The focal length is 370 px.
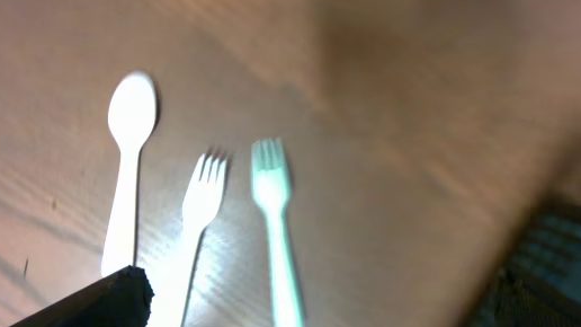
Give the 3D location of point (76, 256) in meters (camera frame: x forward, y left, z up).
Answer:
(0.298, 0.167, -0.073)

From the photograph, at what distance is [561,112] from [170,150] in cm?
31.6

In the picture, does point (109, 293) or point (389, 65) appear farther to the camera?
point (389, 65)

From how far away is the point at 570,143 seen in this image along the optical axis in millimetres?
284

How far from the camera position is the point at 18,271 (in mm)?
300

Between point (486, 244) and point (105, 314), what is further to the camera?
point (486, 244)

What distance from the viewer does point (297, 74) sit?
11.12 inches

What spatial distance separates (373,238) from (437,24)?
17.7 centimetres

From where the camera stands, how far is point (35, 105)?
0.29 metres

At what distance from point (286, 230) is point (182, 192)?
8.6 centimetres

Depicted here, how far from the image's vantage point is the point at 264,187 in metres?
0.28

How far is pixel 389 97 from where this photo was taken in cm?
28.3

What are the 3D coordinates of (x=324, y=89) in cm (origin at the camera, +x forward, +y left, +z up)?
(28.3, -2.7, 5.7)

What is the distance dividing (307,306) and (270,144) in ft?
0.44

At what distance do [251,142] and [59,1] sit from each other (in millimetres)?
176

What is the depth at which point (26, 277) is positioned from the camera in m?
0.30

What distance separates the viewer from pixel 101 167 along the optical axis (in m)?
0.29

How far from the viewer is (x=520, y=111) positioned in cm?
28.2

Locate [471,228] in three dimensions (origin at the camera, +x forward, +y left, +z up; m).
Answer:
(0.291, -0.149, -0.053)

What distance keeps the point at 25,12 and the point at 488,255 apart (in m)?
0.41
